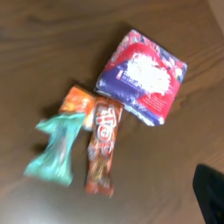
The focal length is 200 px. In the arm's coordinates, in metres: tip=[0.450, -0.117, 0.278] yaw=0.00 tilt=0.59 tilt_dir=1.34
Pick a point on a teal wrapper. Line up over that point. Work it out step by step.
Teal wrapper: at (54, 152)
Spot straight below the gripper: (63, 152)
Error right in the picture ≈ -0.015 m
Error up in the picture ≈ 0.001 m
Picture right, in the arm's axes = (cos(yaw), sin(yaw)) = (cos(0.00), sin(0.00)) = (1.000, 0.000)
Picture up, in the arm's axes = (-sin(yaw), cos(yaw)) = (0.000, 1.000)
Move = error right × picture right + error up × picture up = -0.015 × (1.000, 0.000) + 0.001 × (0.000, 1.000) = (-0.015, 0.001) m
New position = tip + move = (0.450, -0.117) + (-0.015, 0.001) = (0.435, -0.116) m
Length of the move = √((-0.015)² + 0.001²) = 0.015 m
Lined up before the move (within 0.02 m)? 0.015 < 0.02, so yes
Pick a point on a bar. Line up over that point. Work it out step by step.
Bar: at (101, 149)
Spot straight below the gripper: (63, 152)
Error right in the picture ≈ 0.065 m
Error up in the picture ≈ 0.005 m
Picture right, in the arm's axes = (cos(yaw), sin(yaw)) = (cos(0.00), sin(0.00)) = (1.000, 0.000)
Picture up, in the arm's axes = (-sin(yaw), cos(yaw)) = (0.000, 1.000)
Move = error right × picture right + error up × picture up = 0.065 × (1.000, 0.000) + 0.005 × (0.000, 1.000) = (0.065, 0.005) m
New position = tip + move = (0.450, -0.117) + (0.065, 0.005) = (0.515, -0.112) m
Length of the move = √(0.065² + 0.005²) = 0.065 m
Lined up before the move (within 0.02 m)? 0.065 ≥ 0.02, so no
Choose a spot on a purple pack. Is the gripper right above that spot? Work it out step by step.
Purple pack: at (141, 78)
Spot straight below the gripper: (63, 152)
Error right in the picture ≈ 0.128 m
Error up in the picture ≈ 0.126 m
Picture right, in the arm's axes = (cos(yaw), sin(yaw)) = (cos(0.00), sin(0.00)) = (1.000, 0.000)
Picture up, in the arm's axes = (-sin(yaw), cos(yaw)) = (0.000, 1.000)
Move = error right × picture right + error up × picture up = 0.128 × (1.000, 0.000) + 0.126 × (0.000, 1.000) = (0.128, 0.126) m
New position = tip + move = (0.450, -0.117) + (0.128, 0.126) = (0.578, 0.009) m
Length of the move = √(0.128² + 0.126²) = 0.180 m
Lined up (within 0.02 m)? 0.180 ≥ 0.02, so no
